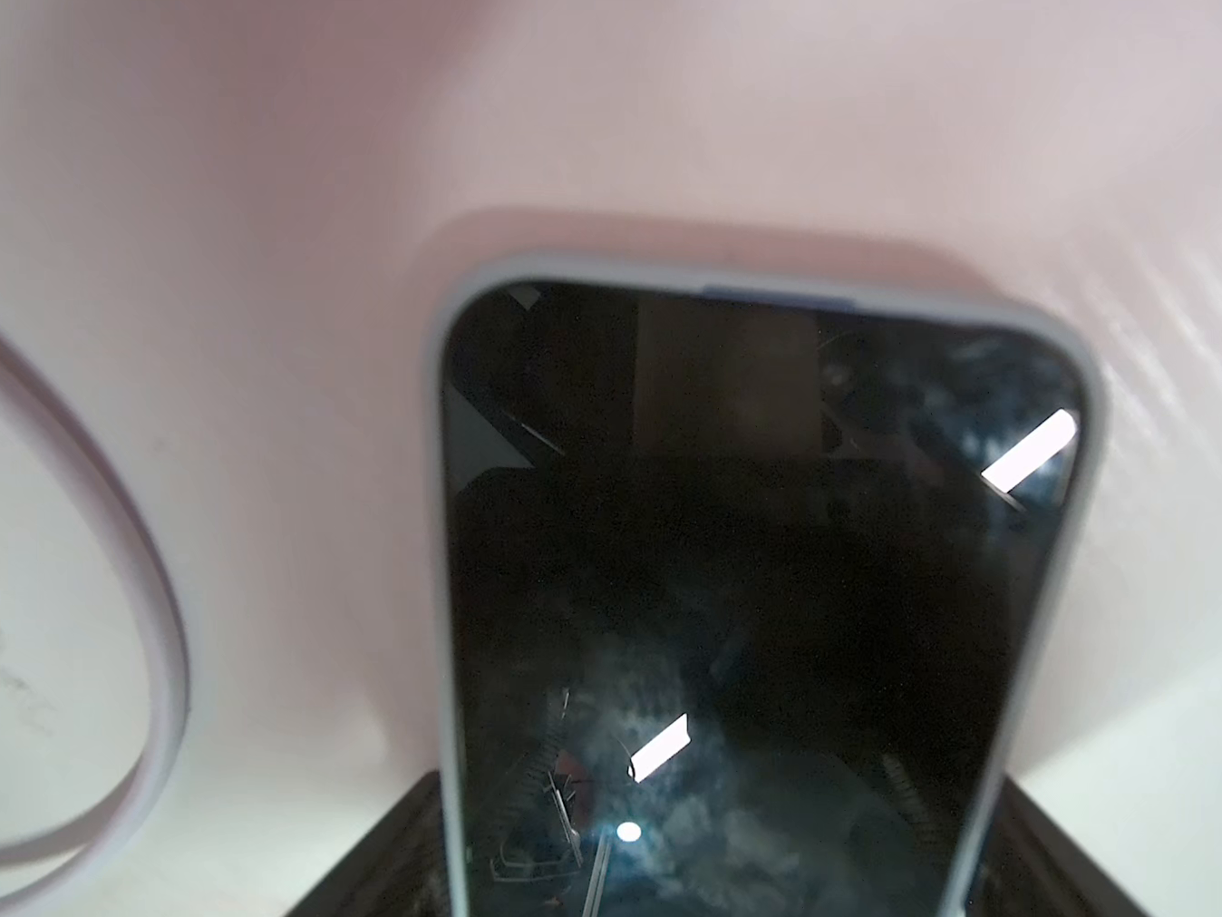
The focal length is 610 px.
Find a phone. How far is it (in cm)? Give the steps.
Position in the image: (769, 548)
Edges: (446, 634), (1032, 634)
Span in pixels = 1032 - 446 = 586 px
Physical span ≈ 7.0 cm
Depth = focal length * physical span / span in pixels = 610 * 7.0 / 586 = 7.3 cm
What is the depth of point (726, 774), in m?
0.080
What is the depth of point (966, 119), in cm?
6.3
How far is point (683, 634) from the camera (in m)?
0.073
